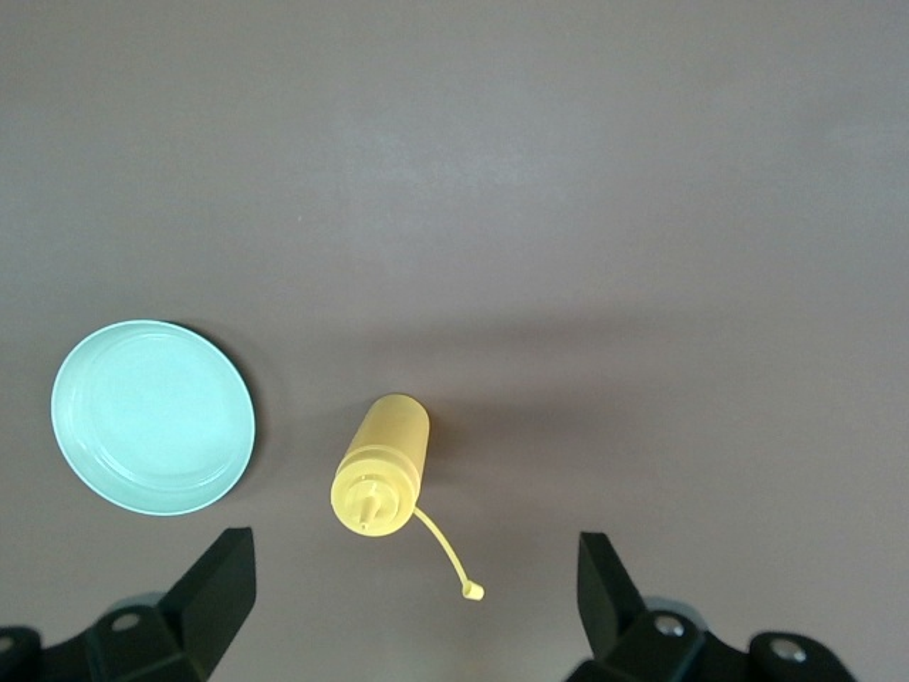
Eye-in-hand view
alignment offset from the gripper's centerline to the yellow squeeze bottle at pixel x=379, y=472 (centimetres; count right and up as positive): -4, -6
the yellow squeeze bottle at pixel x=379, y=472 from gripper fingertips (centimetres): 23
